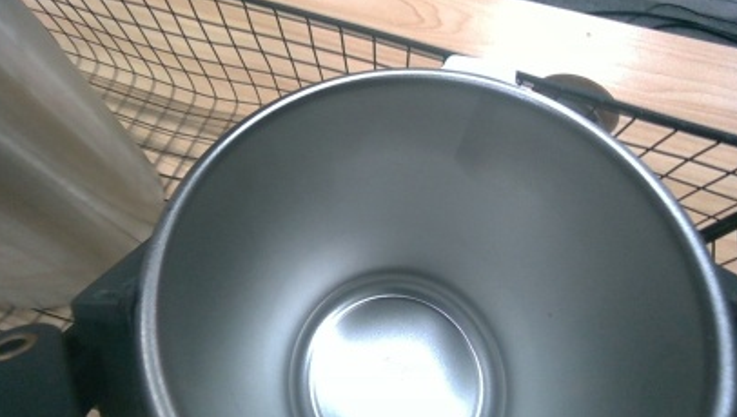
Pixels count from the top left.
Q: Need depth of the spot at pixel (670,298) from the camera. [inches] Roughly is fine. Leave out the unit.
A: 3
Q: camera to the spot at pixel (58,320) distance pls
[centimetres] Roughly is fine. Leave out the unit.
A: 17
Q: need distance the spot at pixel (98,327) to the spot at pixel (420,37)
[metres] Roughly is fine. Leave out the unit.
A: 0.24
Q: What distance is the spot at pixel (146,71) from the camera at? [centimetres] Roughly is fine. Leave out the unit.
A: 24
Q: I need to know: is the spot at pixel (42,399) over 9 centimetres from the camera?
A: no
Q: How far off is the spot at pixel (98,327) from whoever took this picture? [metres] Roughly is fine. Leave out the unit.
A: 0.06
